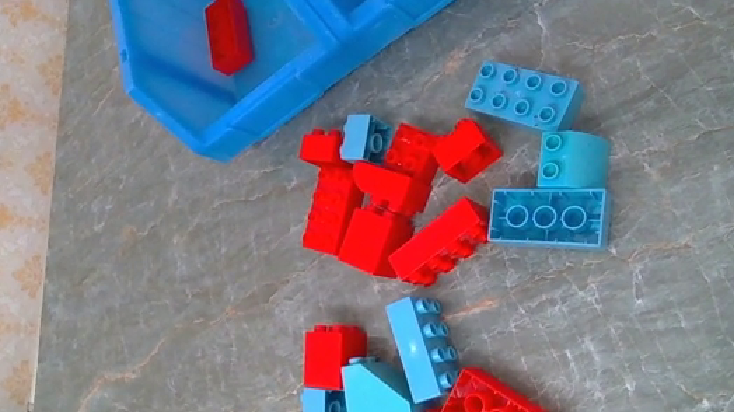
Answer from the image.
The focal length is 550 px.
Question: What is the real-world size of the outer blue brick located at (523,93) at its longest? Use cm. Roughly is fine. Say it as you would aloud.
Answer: six centimetres

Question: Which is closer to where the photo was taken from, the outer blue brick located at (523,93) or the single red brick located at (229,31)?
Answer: the outer blue brick

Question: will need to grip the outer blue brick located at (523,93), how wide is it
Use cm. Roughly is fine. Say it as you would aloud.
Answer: three centimetres

